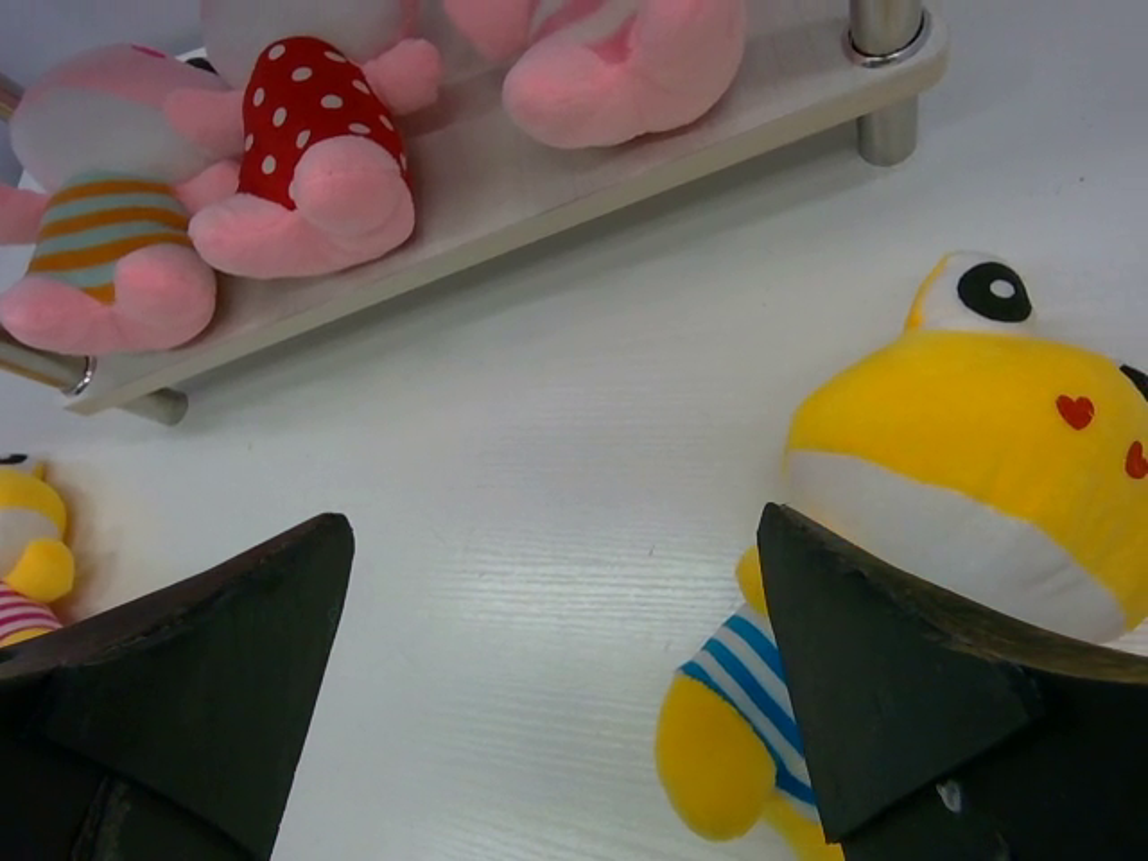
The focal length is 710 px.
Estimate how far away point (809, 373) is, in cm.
31.1
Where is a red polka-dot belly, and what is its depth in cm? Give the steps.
Position in the image: (309, 97)
Edge pixels: (247, 132), (382, 102)
Apparent size = √((382 - 247)² + (132 - 102)²) = 138 px
Actual size ≈ 5.9 cm
Distance from the camera = focal length · actual size / apparent size = 710 · 5.9 / 138 = 30.4 cm
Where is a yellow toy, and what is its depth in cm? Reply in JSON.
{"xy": [38, 565], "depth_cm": 42.9}
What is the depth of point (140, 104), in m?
0.34
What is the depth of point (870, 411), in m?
0.21
